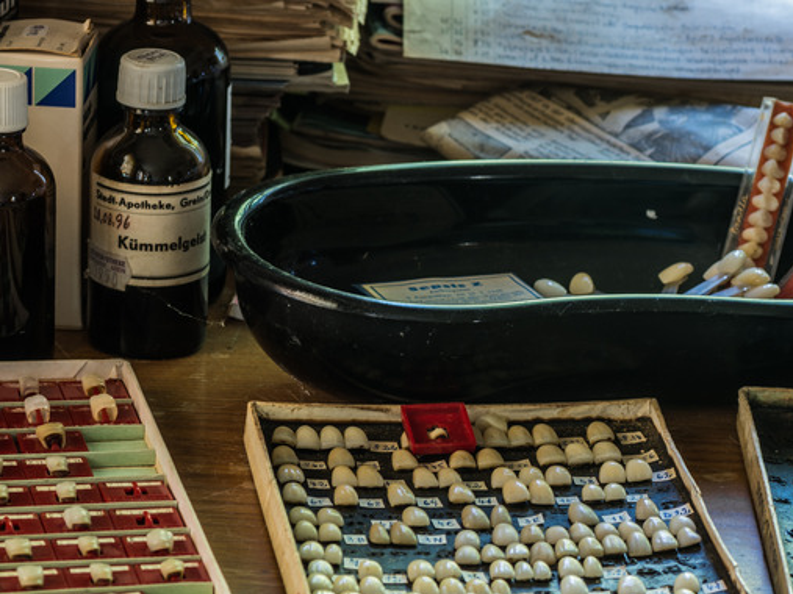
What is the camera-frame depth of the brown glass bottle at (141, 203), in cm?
105.8
